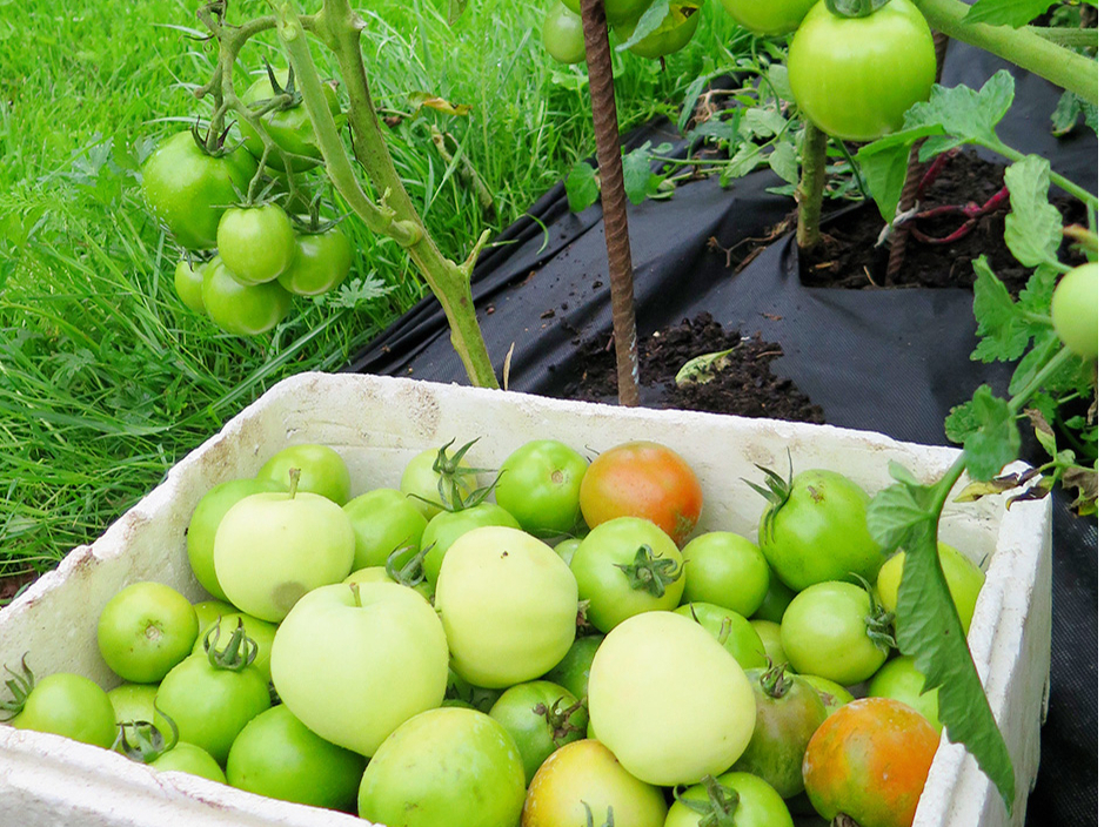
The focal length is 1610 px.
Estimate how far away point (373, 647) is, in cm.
78.8
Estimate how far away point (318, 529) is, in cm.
87.9
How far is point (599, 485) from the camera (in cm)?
93.6
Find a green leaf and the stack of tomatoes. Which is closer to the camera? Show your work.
Green leaf: pixel (949, 659), depth ≈ 64.3 cm
Stack of tomatoes: pixel (243, 226), depth ≈ 90.5 cm
Comparison: 64.3 < 90.5
Closer: green leaf
